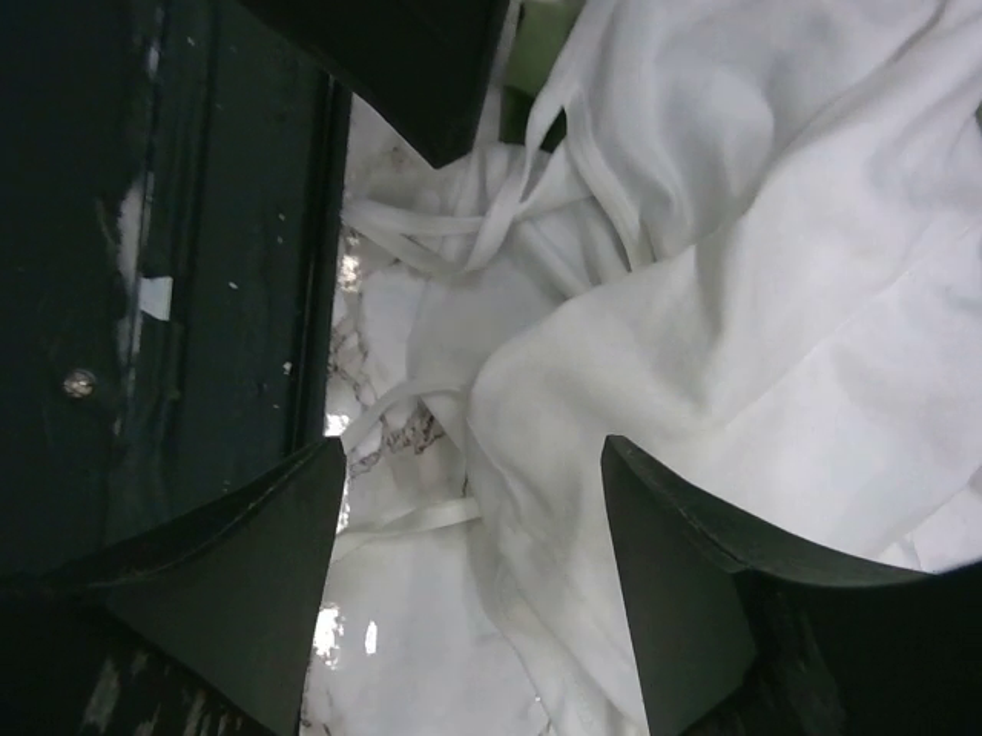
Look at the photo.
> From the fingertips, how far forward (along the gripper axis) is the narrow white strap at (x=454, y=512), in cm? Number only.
2.3
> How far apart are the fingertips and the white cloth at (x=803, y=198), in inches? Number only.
4.2
